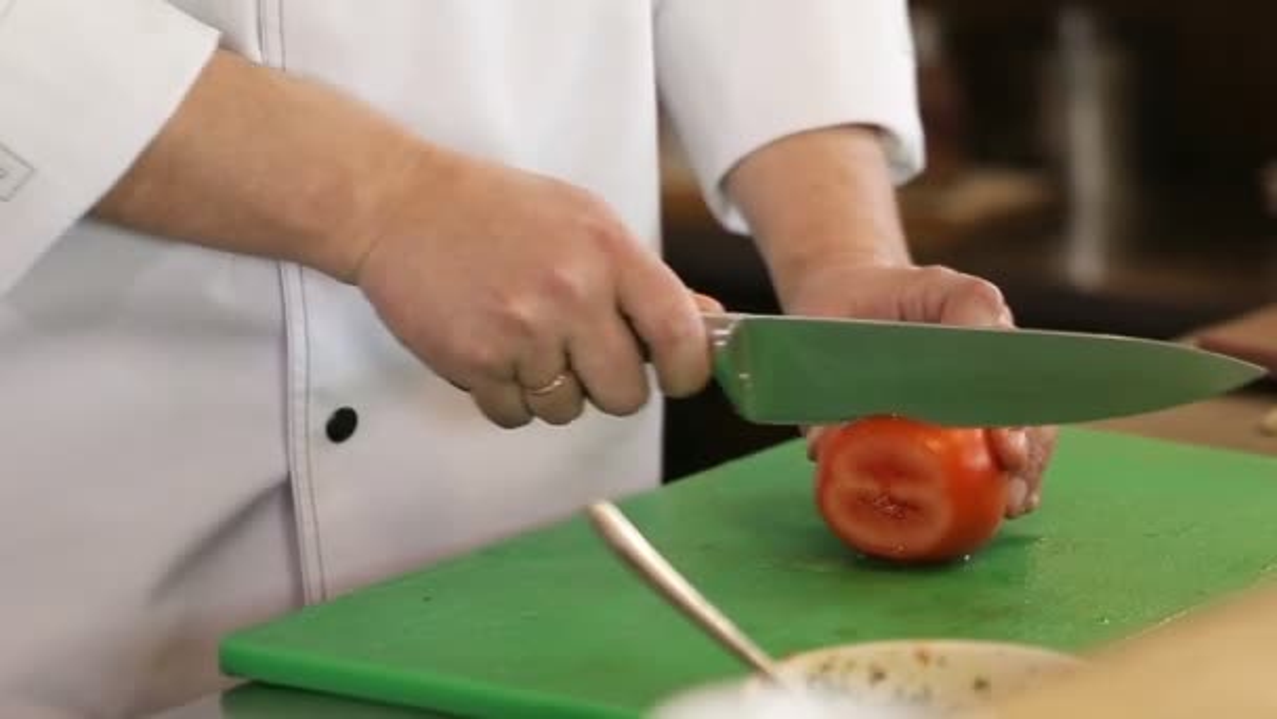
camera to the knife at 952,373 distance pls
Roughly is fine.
1.4 m
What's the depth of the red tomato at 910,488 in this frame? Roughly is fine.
1.5 m
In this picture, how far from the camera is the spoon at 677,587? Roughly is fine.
1.2 m
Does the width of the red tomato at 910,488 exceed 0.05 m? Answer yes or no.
yes
